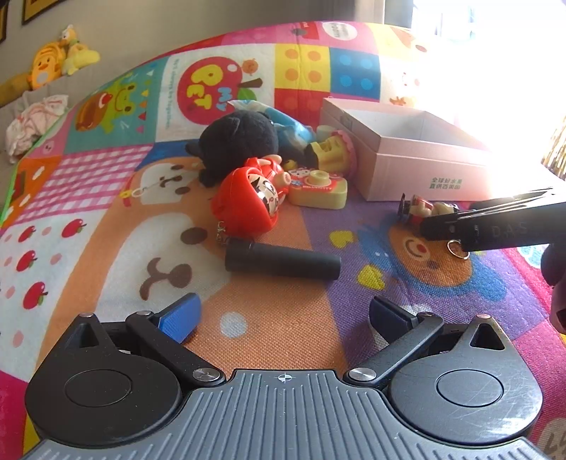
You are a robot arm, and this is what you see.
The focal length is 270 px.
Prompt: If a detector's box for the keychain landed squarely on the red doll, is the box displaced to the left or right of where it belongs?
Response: left

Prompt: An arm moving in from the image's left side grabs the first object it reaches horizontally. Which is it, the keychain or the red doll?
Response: the red doll

